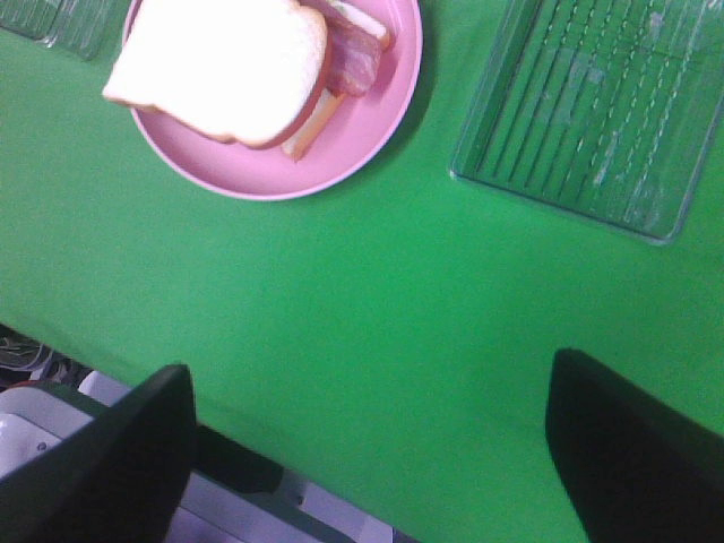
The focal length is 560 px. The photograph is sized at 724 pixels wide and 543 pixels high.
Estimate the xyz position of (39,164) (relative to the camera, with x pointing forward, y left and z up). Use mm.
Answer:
(437, 247, 67)

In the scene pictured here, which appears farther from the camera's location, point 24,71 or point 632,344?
point 24,71

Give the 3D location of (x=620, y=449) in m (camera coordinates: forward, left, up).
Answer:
(0.092, -0.041, -0.032)

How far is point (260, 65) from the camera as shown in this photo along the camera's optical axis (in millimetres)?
366

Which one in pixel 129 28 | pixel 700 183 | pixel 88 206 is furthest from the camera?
pixel 88 206

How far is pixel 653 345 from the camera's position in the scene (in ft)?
1.18

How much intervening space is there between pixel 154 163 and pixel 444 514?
1.046ft

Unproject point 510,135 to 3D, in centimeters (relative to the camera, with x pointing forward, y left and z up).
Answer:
(37.9, -9.9, 7.8)

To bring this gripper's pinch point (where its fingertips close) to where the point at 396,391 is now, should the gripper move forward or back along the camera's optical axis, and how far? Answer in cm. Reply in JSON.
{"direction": "forward", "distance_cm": 26.3}

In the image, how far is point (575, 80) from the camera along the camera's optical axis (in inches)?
14.80

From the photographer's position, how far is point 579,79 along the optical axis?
37.6 centimetres

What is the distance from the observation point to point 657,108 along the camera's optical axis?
0.37m

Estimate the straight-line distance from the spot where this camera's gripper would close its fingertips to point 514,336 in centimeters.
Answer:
27.2

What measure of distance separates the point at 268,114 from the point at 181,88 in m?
0.06

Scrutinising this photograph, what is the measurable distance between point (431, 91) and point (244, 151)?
138mm

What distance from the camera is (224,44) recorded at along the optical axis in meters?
0.37

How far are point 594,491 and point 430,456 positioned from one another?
0.29m

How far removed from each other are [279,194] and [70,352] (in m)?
0.20

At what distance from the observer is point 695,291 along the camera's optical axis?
1.172ft

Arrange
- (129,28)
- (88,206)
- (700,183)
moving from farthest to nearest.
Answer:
(88,206)
(129,28)
(700,183)

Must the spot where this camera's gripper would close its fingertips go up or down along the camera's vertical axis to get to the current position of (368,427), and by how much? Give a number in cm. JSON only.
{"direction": "down", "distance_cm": 8.8}

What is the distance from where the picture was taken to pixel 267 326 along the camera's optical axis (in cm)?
40.1

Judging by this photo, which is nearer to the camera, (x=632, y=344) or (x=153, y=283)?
(x=632, y=344)

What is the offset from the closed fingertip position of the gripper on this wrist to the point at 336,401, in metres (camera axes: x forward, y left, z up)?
(0.269, 0.018, -0.072)

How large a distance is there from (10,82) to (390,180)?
1.015ft

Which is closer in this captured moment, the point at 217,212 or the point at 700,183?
the point at 700,183

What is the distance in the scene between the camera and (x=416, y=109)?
39.2 cm
